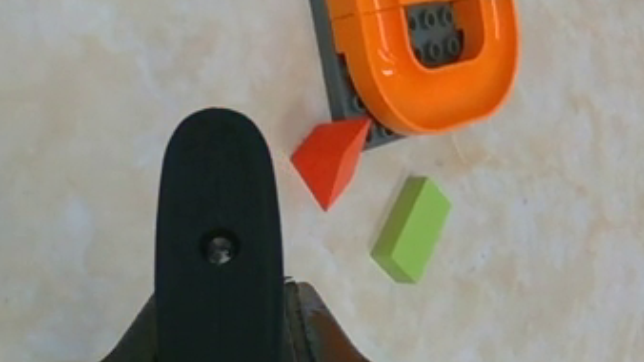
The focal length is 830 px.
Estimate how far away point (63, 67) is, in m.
0.307
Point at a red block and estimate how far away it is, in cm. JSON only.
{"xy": [328, 153], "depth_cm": 36.6}
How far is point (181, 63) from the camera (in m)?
0.341
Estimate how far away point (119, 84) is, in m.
0.322
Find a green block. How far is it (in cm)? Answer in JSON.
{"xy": [418, 214], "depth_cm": 41.6}
